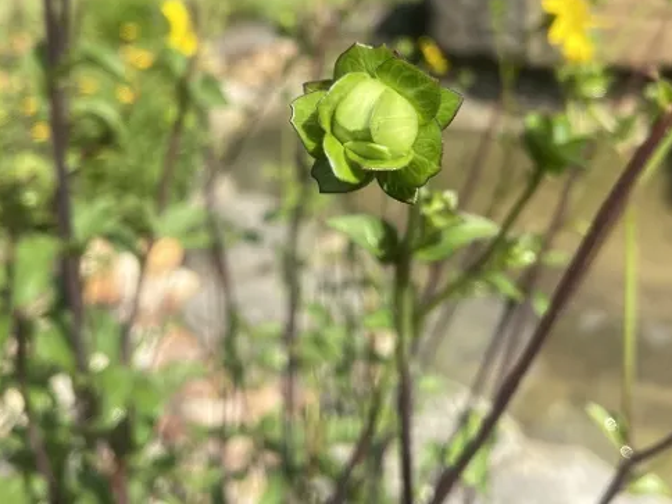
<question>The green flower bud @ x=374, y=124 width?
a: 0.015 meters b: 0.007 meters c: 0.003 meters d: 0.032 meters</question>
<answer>d</answer>
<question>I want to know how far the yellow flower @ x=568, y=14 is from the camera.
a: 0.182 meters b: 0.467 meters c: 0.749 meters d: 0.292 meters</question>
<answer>b</answer>
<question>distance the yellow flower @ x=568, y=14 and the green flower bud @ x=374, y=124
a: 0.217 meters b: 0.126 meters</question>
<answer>a</answer>
